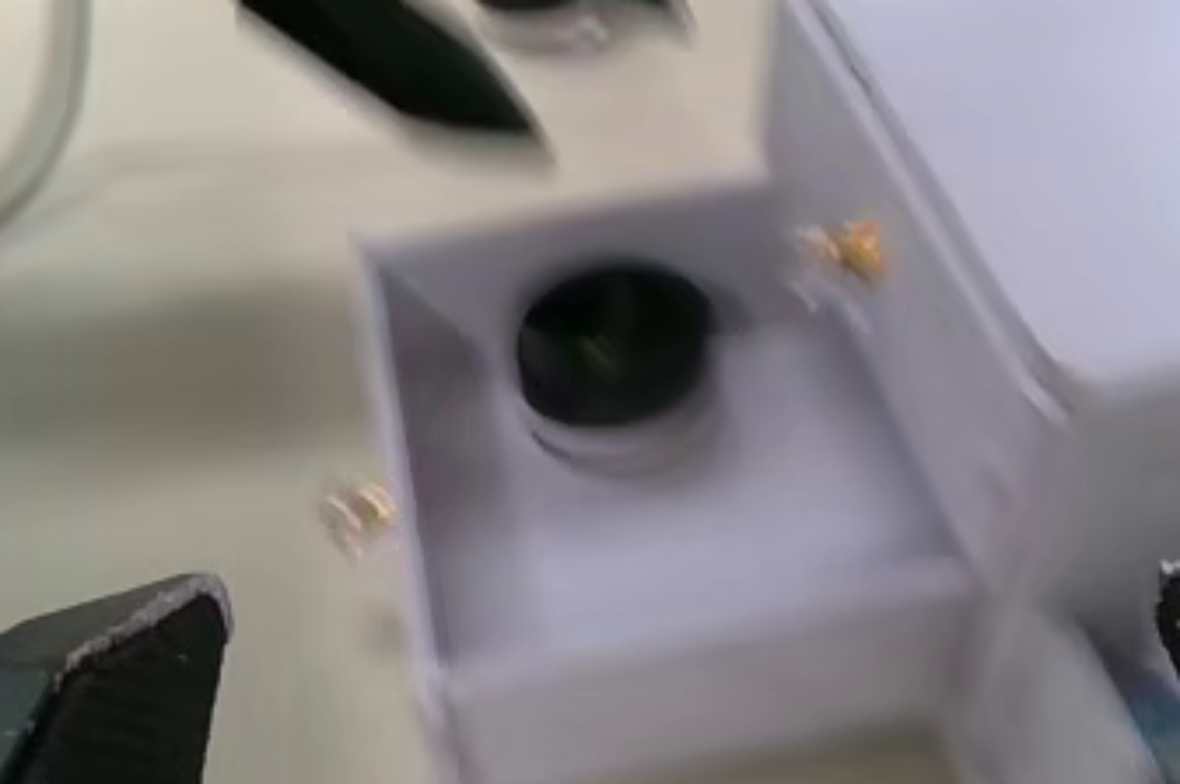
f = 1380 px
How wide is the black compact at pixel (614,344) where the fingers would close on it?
4.8 centimeters.
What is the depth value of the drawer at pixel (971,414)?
25.5 centimeters.
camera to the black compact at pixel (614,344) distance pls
34.9 centimeters.
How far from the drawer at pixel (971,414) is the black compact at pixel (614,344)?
11.5 centimeters.
